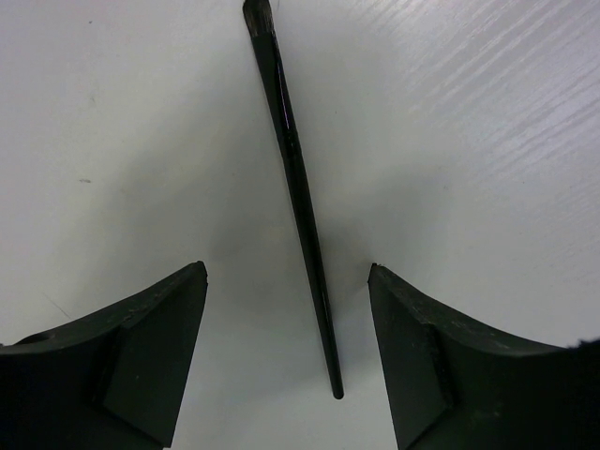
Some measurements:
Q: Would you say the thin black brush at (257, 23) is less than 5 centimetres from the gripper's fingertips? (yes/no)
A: No
